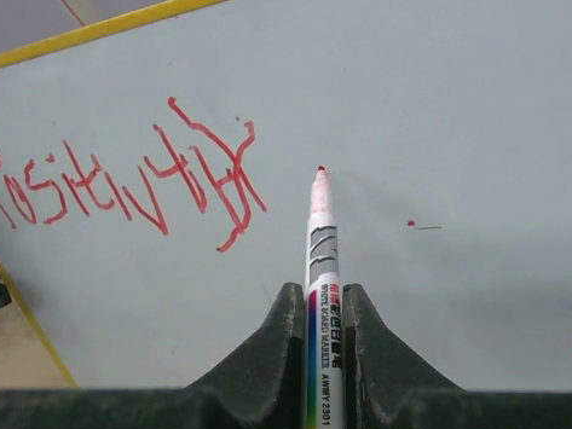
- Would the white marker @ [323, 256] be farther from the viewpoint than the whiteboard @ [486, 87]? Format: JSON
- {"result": false}
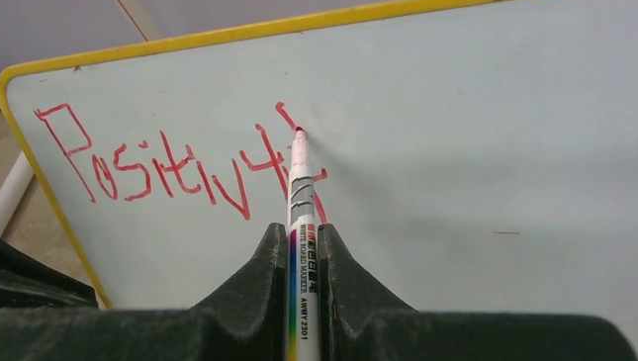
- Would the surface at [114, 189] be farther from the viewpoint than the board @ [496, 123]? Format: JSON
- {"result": true}
